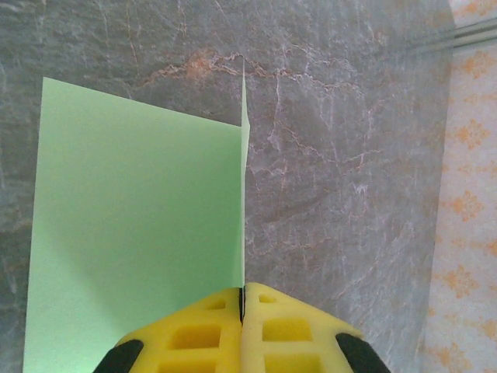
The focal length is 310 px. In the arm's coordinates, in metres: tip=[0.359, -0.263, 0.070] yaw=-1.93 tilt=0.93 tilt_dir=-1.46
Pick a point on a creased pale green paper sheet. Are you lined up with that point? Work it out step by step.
Creased pale green paper sheet: at (140, 192)
Where the gripper would land if lowered straight down: (145, 261)
Error right in the image ≈ -0.001 m
Error up in the image ≈ 0.031 m
Image right, in the arm's axes = (cos(yaw), sin(yaw)) = (cos(-1.93), sin(-1.93)) = (-0.352, -0.936)
Image up, in the arm's axes = (-sin(yaw), cos(yaw)) = (0.936, -0.352)
Move = error right * image right + error up * image up = -0.001 * (-0.352, -0.936) + 0.031 * (0.936, -0.352) = (0.029, -0.010) m
Target = tip + move = (0.359, -0.263) + (0.029, -0.010) = (0.388, -0.273) m
Distance to move = sqrt(0.029^2 + (-0.010)^2) = 0.031 m
Lined up (within 0.02 m)? 0.031 >= 0.02, so no
